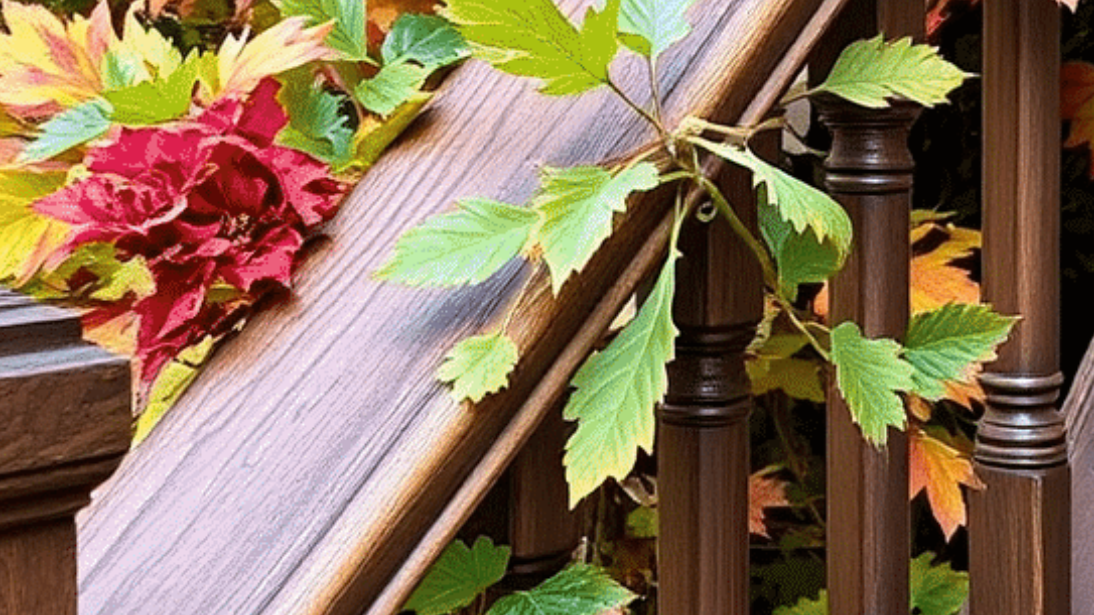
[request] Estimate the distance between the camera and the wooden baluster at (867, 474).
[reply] roughly 1.7 metres
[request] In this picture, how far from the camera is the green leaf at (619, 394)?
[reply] roughly 1.4 metres
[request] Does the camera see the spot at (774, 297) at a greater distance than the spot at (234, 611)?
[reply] yes
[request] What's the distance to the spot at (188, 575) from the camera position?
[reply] roughly 1.3 metres
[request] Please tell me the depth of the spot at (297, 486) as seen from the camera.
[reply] roughly 1.3 metres
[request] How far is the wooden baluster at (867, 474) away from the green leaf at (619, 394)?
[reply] roughly 0.3 metres
